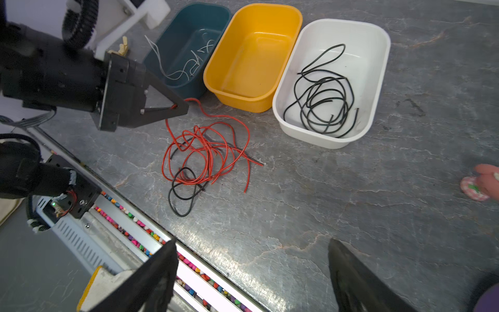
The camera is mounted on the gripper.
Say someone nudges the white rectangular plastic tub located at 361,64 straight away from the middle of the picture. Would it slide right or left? Right
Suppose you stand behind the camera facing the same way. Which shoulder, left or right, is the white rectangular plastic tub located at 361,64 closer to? Right
